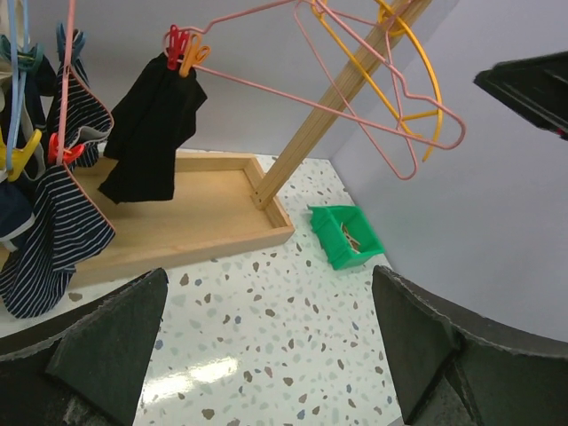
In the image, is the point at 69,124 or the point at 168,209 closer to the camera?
the point at 69,124

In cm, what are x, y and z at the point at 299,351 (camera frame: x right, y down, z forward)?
(1.9, 25.9, 66.1)

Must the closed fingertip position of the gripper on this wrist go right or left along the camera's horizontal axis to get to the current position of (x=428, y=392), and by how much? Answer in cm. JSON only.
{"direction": "right", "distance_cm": 4.6}

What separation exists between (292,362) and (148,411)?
257mm

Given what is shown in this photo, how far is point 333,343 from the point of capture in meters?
0.71

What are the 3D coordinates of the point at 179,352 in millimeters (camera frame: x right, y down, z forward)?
(-176, 219, 550)

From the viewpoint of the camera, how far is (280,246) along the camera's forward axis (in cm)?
80.1

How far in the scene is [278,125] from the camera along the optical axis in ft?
2.97

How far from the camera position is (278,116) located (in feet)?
2.89

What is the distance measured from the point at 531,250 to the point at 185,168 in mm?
759

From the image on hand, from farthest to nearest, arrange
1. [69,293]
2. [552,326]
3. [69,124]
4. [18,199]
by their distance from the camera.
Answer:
[552,326], [69,293], [69,124], [18,199]

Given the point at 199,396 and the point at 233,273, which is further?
the point at 233,273

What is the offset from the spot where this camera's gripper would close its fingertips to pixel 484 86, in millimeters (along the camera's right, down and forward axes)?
(162, -126, 122)

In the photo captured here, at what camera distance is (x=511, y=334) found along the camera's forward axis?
78mm

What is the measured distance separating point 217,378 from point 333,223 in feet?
1.40

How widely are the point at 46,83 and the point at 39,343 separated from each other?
13.71 inches

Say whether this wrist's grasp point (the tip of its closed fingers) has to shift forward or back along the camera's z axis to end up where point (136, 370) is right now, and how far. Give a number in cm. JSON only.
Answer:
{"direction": "back", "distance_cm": 3.4}

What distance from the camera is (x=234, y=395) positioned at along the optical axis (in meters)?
0.55

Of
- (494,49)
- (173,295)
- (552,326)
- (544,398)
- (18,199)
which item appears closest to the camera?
(544,398)

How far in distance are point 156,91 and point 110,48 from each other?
18.3 cm

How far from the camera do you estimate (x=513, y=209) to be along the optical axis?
73.6 centimetres

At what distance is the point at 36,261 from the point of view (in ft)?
1.25

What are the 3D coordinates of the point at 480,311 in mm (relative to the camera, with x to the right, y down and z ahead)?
(441, 222, 792)

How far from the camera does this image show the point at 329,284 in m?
0.81

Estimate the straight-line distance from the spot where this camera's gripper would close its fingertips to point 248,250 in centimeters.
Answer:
60.0

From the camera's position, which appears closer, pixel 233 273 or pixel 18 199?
pixel 18 199

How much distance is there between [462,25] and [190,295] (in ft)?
2.79
